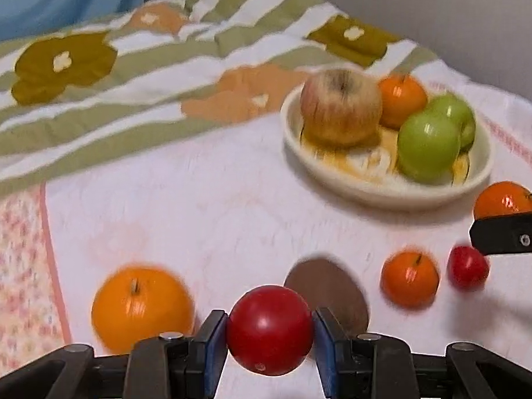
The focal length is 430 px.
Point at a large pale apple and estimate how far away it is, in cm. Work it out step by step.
Location: (342, 103)
Opposite edges: (301, 107), (381, 107)
Apparent size = 381 - 301 = 80 px
Actual size ~ 7.1 cm
Distance = focal length * actual size / apparent size = 430 * 7.1 / 80 = 38.2 cm
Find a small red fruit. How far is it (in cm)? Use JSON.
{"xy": [468, 268], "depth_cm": 27.6}
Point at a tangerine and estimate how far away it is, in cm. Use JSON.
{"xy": [142, 302], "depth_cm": 22.6}
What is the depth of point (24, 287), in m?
0.282
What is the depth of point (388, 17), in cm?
123.7
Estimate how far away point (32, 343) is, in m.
0.251
